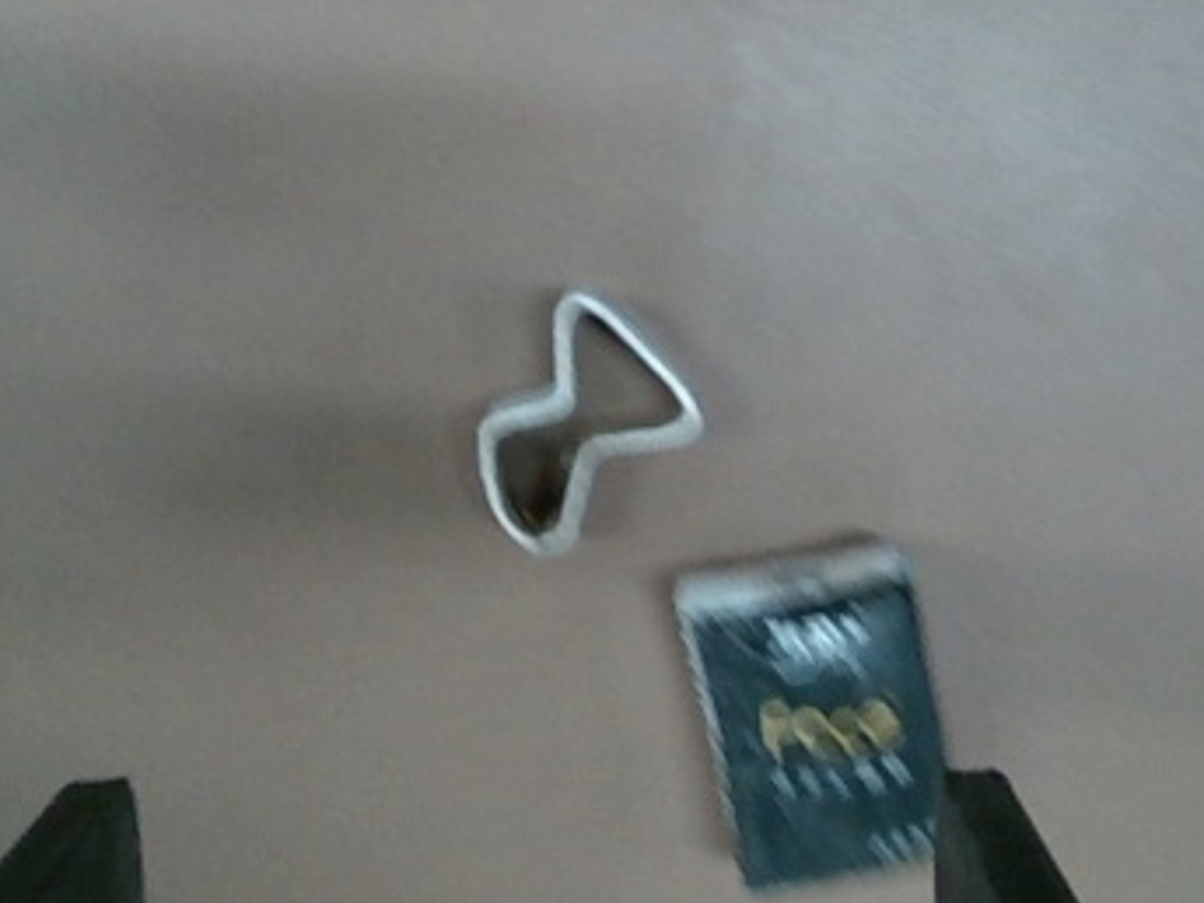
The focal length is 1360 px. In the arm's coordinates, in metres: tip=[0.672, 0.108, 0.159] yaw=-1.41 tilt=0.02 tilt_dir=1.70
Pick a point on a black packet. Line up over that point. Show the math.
Black packet: pixel (803, 642)
Where the gripper would land: (590, 481)
Error right in the picture ≈ 0.048 m
Error up in the picture ≈ -0.030 m
Picture right, in the arm's axes = (cos(yaw), sin(yaw)) = (cos(-1.41), sin(-1.41)) = (0.160, -0.987)
Picture up, in the arm's axes = (-sin(yaw), cos(yaw)) = (0.987, 0.160)
Move = error right × picture right + error up × picture up = 0.048 × (0.160, -0.987) + (-0.030) × (0.987, 0.160) = (-0.022, -0.052) m
Goal = tip + move = (0.672, 0.108) + (-0.022, -0.052) = (0.650, 0.056) m
Length of the move = √((-0.022)² + (-0.052)²) = 0.056 m
Already lined up (within 0.02 m)? 0.056 ≥ 0.02, so no
